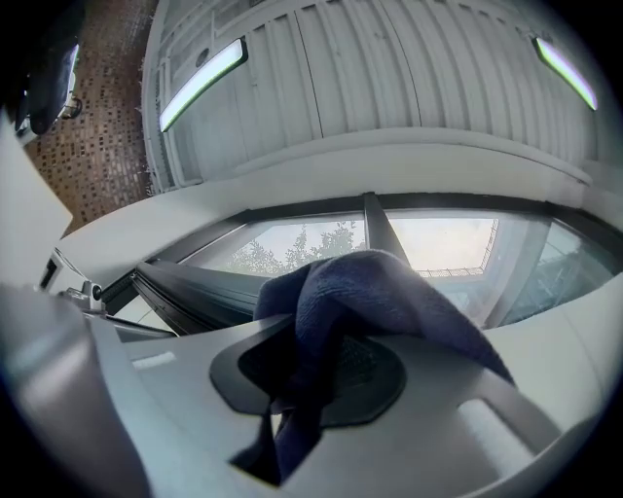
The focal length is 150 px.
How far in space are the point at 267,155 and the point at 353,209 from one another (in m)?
0.80

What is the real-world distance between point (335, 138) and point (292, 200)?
0.51m

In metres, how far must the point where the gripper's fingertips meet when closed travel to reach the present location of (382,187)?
0.91

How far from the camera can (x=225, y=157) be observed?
1.27 meters

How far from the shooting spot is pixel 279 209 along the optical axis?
42.00 inches

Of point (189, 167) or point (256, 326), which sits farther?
point (189, 167)

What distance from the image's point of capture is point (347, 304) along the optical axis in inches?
2.99

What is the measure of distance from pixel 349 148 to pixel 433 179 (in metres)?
0.53

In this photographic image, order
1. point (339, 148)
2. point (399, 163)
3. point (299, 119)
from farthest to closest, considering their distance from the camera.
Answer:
point (299, 119), point (339, 148), point (399, 163)

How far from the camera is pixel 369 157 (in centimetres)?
74.2

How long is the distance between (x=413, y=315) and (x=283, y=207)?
3.539 ft

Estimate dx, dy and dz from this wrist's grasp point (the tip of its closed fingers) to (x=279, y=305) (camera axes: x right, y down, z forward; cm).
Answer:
(-1.5, -1.1, -0.6)

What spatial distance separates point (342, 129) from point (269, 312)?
1257 millimetres

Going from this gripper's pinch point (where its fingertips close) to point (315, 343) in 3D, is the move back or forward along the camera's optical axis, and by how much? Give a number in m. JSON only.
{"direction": "back", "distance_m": 0.026}

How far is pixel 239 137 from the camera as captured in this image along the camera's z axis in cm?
113.6

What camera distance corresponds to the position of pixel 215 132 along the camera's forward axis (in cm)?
116.2

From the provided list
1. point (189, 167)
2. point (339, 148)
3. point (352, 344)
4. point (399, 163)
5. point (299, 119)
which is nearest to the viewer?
point (352, 344)

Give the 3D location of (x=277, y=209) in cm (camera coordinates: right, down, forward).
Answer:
(-25.0, -28.0, 107.3)

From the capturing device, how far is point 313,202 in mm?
975

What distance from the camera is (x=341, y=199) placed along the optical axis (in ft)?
2.96

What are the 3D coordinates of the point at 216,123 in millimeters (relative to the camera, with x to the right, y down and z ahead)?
(-990, -1298, 1106)

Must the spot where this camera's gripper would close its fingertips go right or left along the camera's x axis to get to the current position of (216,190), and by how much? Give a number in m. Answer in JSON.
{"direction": "left", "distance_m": 0.664}

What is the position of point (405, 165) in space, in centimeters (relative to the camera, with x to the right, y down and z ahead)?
(54.0, -46.5, 69.8)

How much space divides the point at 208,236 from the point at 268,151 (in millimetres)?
888

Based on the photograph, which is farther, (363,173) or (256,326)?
(363,173)

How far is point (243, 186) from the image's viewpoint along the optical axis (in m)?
1.09

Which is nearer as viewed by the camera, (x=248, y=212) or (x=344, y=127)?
(x=344, y=127)
